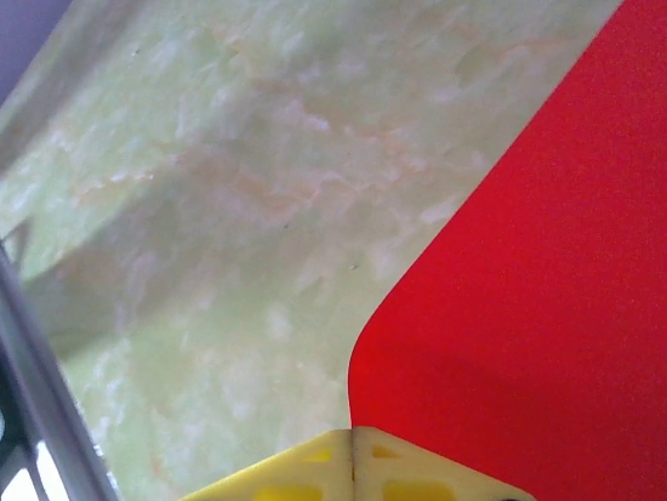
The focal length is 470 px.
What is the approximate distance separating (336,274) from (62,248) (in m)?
0.22

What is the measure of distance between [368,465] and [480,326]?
3.43 inches

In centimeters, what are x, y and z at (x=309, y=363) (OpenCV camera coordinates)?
(-0.9, 4.4, 18.3)

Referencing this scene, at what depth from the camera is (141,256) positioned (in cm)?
26.6

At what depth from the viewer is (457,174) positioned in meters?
0.18

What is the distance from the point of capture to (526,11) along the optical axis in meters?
0.19

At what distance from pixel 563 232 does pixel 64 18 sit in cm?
51.7

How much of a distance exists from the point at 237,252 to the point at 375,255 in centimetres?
7.4

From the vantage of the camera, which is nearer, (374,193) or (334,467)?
(334,467)

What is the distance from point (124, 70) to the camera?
360 mm

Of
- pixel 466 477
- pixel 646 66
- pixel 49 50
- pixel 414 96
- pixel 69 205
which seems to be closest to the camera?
pixel 466 477

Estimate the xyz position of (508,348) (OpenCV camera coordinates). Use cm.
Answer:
(5.3, 3.0, 14.1)

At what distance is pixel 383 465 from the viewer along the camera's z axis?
0.07 m

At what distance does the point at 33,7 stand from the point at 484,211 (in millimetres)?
569

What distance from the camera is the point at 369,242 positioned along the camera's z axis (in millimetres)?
189

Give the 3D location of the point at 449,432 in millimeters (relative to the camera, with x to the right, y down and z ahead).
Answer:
(35, 56, 142)

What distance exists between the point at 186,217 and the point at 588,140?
194 millimetres

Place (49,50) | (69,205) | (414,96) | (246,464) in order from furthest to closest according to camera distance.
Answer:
1. (49,50)
2. (69,205)
3. (414,96)
4. (246,464)

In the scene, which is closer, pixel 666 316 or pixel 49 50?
pixel 666 316

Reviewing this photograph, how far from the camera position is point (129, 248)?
0.900ft

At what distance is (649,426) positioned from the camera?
0.382ft

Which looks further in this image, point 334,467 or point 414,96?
point 414,96

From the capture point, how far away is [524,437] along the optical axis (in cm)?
13.0
